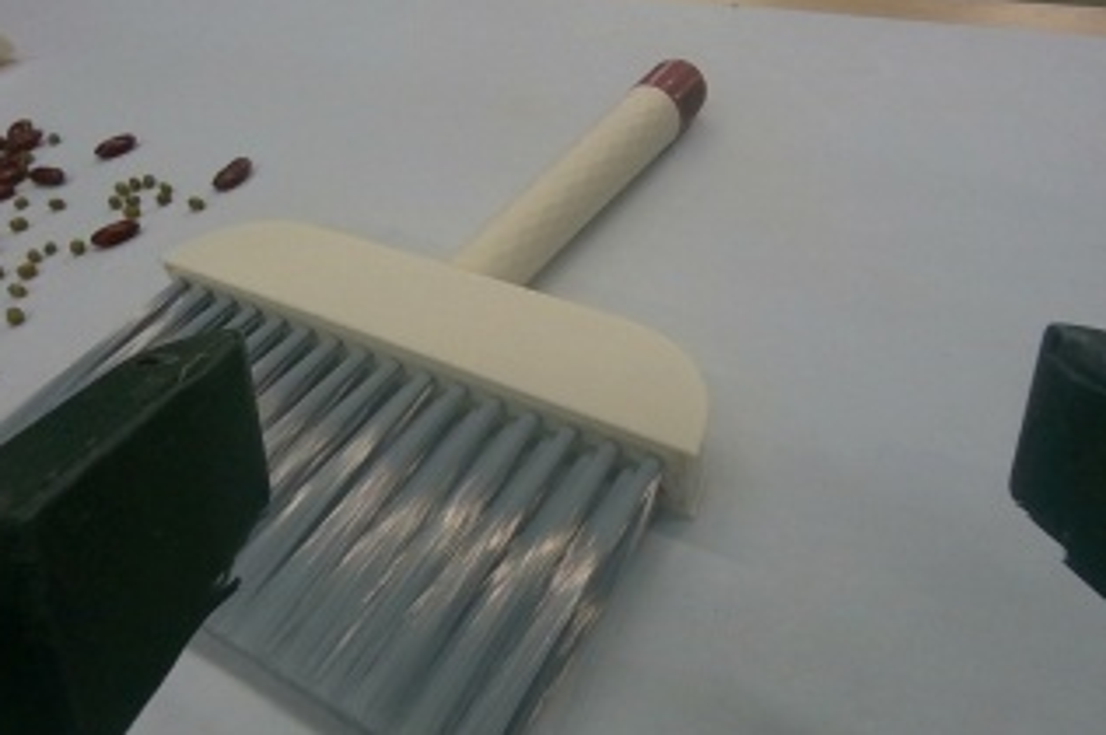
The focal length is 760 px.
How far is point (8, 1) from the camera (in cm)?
47.3
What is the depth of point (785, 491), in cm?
16.6
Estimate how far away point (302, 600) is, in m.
0.155
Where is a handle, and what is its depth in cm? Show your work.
Location: (519, 239)
Opposite edges: (565, 157), (606, 200)
Size in pixels = sqrt((606 - 565)^2 + (200 - 157)^2) = 59 px
Real size ≈ 1.9 cm
Distance from the camera = focal length * real size / size in pixels = 760 * 1.9 / 59 = 24.5 cm
